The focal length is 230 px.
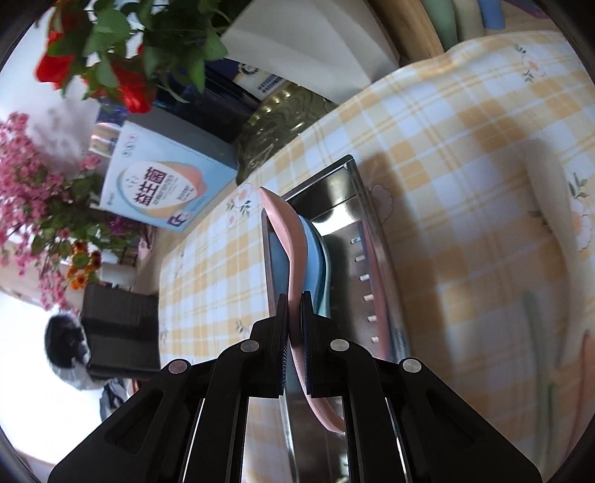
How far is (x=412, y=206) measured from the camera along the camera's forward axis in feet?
0.508

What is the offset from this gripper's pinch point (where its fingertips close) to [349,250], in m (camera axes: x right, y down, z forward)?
(0.044, -0.034, 0.054)

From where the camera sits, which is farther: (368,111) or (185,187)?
(185,187)

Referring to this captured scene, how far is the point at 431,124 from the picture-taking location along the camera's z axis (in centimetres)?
15.1

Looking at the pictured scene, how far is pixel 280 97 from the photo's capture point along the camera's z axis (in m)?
0.385

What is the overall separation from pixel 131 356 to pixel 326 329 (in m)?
0.750

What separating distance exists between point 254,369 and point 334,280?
123mm

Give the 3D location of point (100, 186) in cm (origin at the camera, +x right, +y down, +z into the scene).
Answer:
(-73.9, -23.1, 62.8)

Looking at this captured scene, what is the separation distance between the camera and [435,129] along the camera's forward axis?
0.149m

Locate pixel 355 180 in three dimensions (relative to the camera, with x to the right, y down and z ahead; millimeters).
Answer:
(42, -45, 148)

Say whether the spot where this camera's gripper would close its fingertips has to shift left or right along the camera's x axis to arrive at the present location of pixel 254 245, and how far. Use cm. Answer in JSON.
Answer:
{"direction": "left", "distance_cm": 4.7}

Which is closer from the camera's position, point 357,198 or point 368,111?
point 357,198

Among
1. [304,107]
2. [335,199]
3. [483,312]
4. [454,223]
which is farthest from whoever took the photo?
[304,107]

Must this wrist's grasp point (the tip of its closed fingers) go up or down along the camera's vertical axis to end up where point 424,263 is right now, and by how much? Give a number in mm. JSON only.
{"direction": "up", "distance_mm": 25}

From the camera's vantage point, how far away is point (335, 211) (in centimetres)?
20.0

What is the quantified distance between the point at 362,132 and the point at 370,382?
0.690 ft

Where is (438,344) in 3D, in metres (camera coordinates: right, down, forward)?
(0.093, 0.063, 0.117)

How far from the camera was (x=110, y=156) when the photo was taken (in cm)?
39.4

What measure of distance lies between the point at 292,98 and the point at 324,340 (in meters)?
0.415

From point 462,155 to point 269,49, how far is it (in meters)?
0.187

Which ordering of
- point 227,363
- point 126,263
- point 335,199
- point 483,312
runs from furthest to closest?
point 126,263 → point 335,199 → point 483,312 → point 227,363

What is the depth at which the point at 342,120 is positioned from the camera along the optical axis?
0.216m

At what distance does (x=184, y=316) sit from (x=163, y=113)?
1.187 ft

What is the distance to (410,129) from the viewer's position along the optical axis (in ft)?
0.539

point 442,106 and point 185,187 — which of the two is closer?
point 442,106

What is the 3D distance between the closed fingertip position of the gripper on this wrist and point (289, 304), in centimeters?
1.9

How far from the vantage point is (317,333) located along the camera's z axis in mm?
90
